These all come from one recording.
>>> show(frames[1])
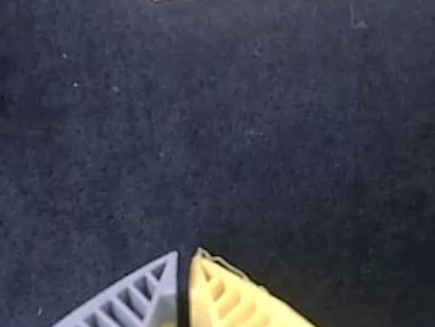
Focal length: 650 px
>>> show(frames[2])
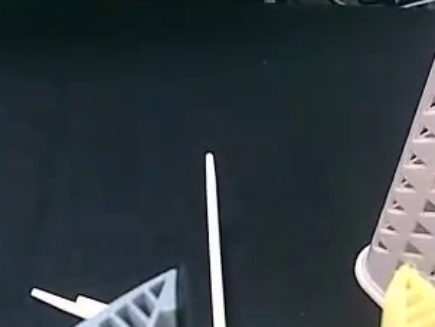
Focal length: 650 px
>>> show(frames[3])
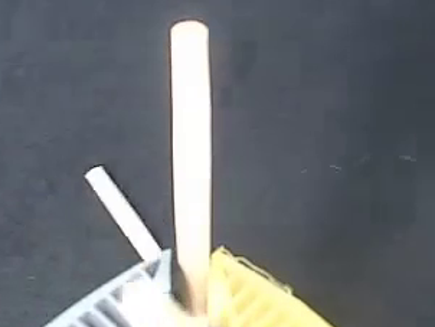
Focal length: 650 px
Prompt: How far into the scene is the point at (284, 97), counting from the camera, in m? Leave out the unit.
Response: 0.210

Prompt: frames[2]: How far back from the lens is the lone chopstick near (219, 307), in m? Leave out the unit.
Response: 0.317

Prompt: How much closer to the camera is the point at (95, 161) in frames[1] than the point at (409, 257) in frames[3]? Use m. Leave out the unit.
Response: 0.091

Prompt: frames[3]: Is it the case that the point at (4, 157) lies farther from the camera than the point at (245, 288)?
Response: Yep

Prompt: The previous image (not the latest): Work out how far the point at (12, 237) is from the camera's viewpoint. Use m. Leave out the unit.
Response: 0.339

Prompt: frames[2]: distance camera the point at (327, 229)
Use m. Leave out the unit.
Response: 0.353

